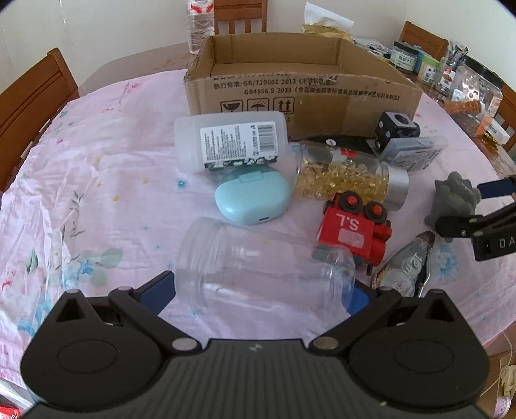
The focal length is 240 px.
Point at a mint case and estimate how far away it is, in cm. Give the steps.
Pixel: (252, 200)
Opposite edges: (217, 206), (288, 182)
Apparent size = √((288 - 217)² + (206 - 182)²) = 75 px
Actual size ≈ 5.6 cm
Distance from the camera = focal length · actual size / apparent size = 240 · 5.6 / 75 = 17.9 cm
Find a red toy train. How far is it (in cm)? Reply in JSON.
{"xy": [354, 228], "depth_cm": 14.8}
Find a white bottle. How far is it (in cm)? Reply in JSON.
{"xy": [229, 141], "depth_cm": 16.2}
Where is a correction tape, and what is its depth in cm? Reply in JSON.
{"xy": [402, 267], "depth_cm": 14.8}
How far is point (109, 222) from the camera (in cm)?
18.0
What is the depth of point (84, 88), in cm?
40.1
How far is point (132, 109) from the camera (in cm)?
29.1
